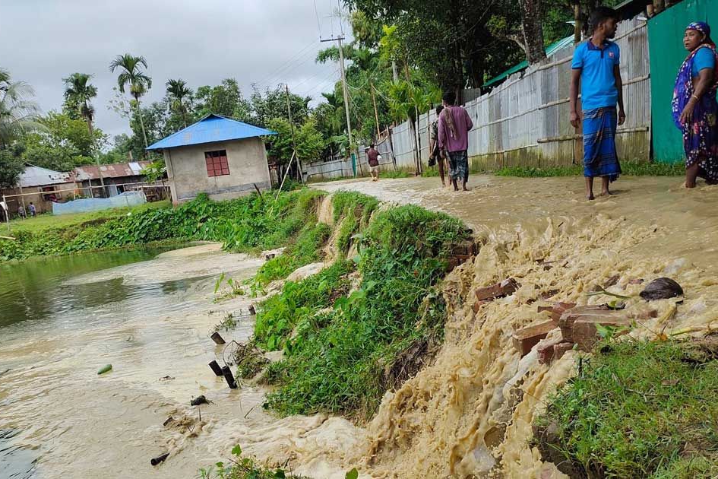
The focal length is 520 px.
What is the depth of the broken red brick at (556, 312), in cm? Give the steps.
Edges: (537, 311), (575, 304)
Real size ~ 24.3 cm
Size in the image = sqrt((575 - 537)**2 + (311 - 304)**2) = 39 px
Depth = focal length * real size / size in the image = 520 * 24.3 / 39 = 324.0 cm
